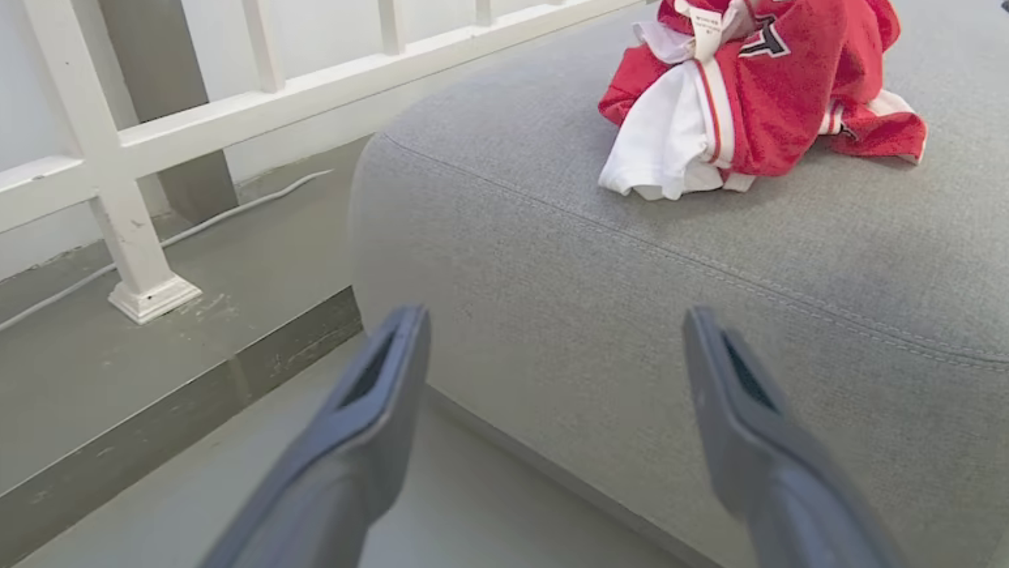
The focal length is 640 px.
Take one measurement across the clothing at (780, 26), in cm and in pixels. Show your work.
Actual size ≈ 17.2 cm
Opposite edges: (626, 51), (892, 9)
Size in pixels = sqrt((892 - 626)^2 + (51 - 9)^2) = 269 px
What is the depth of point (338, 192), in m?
0.90
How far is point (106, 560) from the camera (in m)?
0.53
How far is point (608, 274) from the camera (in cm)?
39.9
